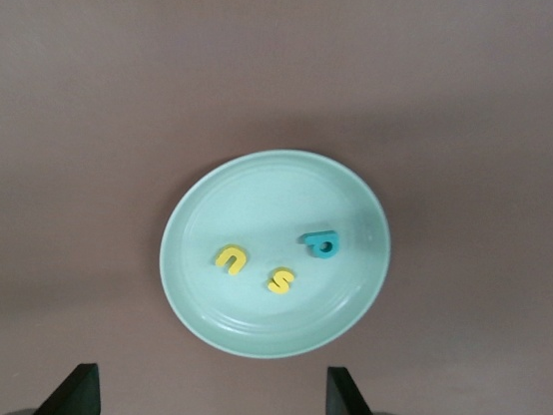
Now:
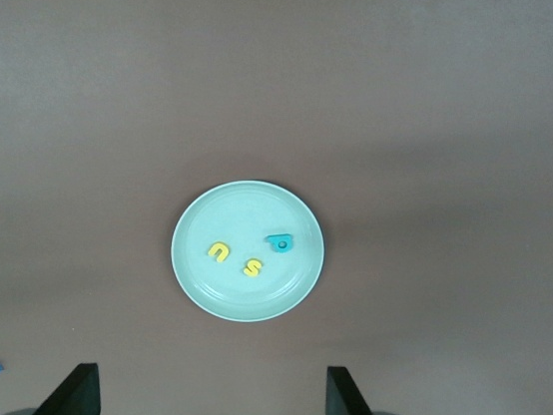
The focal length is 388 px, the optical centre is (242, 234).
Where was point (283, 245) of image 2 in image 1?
[327, 248]
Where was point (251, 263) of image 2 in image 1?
[278, 275]
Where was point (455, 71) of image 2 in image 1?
out of view
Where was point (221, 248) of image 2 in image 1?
[235, 255]
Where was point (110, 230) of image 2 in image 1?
[63, 233]
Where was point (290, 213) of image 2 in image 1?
[339, 200]
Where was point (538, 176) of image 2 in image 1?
out of view
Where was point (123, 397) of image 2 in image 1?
out of view
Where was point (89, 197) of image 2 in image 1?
[25, 181]
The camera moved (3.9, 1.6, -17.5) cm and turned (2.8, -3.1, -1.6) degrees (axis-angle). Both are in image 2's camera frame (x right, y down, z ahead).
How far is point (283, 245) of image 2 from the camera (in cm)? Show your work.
Match in image 1: (327, 248)
Lens distortion: small
Corrected for the turn = (327, 248) rotated by (-2.8, 3.1, 1.6) degrees = (349, 270)
Shift in x = 349 − 283 = 66 px
Pixels from centre = 349 − 242 = 107 px
Depth = (focal length × move right − pixels from centre × move ahead) / shift = (388 × 3.9 − 107 × (-17.5)) / 66 = (1513.2 − (-1872.5)) / 66 = 3385.7 / 66 = 51.3 cm
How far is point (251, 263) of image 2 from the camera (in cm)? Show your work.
Match in image 1: (278, 275)
Lens distortion: small
Corrected for the turn = (278, 275) rotated by (-2.8, 3.1, 1.6) degrees = (298, 296)
Shift in x = 298 − 251 = 47 px
Pixels from centre = 298 − 242 = 56 px
Depth = (focal length × move right − pixels from centre × move ahead) / shift = (388 × 3.9 − 56 × (-17.5)) / 47 = (1513.2 − (-980)) / 47 = 2493.2 / 47 = 53.0 cm
